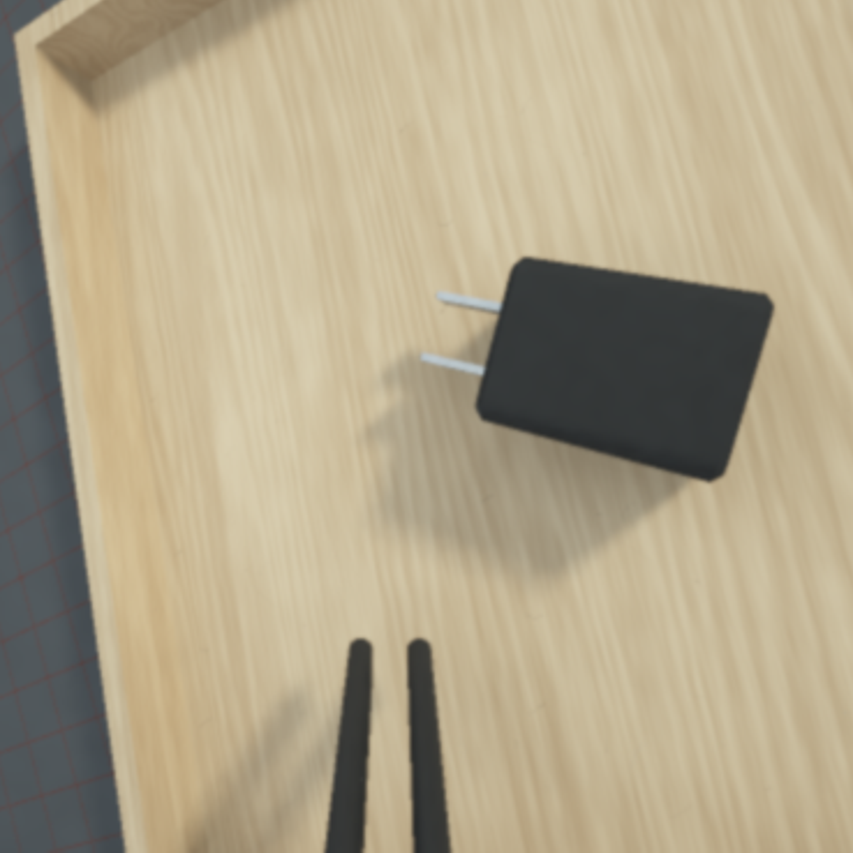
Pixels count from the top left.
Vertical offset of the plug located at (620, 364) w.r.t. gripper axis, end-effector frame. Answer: up 62mm
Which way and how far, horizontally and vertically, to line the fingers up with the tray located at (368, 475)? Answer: left 5mm, up 30mm
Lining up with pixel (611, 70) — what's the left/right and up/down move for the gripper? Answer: right 45mm, up 117mm
